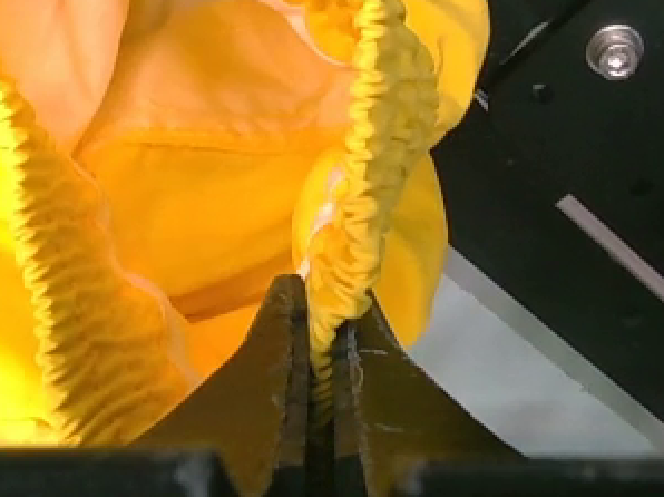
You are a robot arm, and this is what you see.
Tell me the distance from the viewpoint to pixel [531, 322]. Measure in millimetres. Answer in JSON. Answer: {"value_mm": 281}
Looking at this photo, what's the depth of pixel [506, 437], in millimetres? Answer in JSON. Answer: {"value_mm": 311}
Give the depth of pixel [575, 79] relative to the camera. Measure in millimetres. Answer in JSON. Answer: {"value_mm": 227}
For the log: distance between pixel [587, 420] and pixel [248, 99], in millimetres? Answer in JSON. Answer: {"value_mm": 169}
Checking: how far is pixel [506, 437] from pixel [531, 322], in millimetres? Answer in JSON. Answer: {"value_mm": 53}
